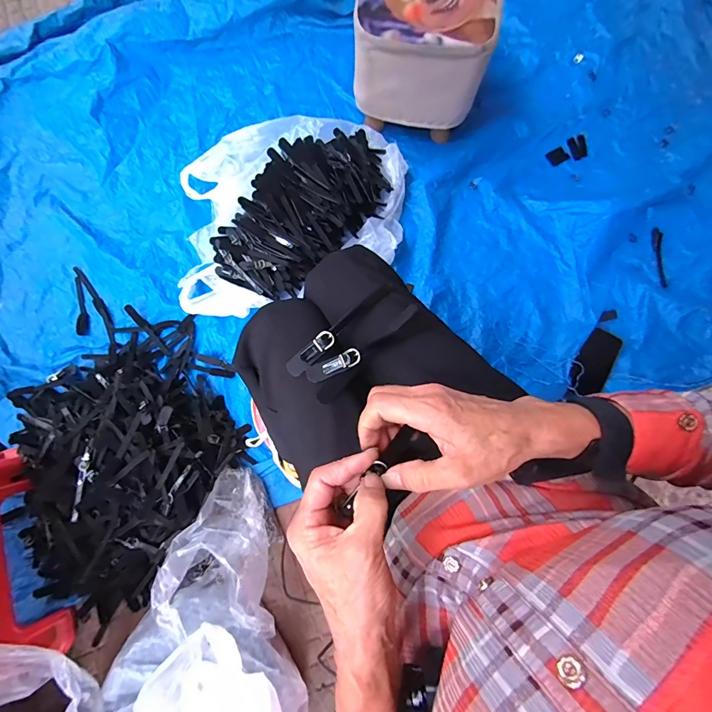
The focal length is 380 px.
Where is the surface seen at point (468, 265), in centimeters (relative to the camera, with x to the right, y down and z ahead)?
(25.5, -20.4, 85.6)

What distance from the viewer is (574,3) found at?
972 millimetres

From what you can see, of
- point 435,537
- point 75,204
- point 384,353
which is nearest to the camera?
point 435,537

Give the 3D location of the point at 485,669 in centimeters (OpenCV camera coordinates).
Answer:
(6.7, 16.2, 19.6)

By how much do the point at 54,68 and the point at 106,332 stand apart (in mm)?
669

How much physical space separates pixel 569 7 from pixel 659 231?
0.640 meters

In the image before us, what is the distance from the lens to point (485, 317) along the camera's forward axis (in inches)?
32.66

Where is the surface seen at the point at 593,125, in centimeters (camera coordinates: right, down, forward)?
(58.5, -56.9, 93.4)

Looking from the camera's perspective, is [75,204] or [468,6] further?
[75,204]

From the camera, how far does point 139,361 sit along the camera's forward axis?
80.8 centimetres

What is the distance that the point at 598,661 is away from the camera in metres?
0.173

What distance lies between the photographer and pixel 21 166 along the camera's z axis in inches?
36.55

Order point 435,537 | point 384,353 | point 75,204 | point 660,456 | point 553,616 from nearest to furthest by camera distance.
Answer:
point 553,616, point 660,456, point 435,537, point 384,353, point 75,204

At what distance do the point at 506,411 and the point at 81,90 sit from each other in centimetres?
120.9

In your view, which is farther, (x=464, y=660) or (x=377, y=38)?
(x=377, y=38)

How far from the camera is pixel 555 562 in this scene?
22.9cm

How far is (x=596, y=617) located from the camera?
18.6 cm

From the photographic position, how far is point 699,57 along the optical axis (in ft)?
3.110

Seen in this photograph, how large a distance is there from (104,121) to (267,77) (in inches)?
16.25

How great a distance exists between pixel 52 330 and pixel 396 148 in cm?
86.0

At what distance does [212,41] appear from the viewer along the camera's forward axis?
95.6cm

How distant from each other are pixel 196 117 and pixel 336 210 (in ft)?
1.688

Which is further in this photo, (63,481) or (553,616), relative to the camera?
(63,481)
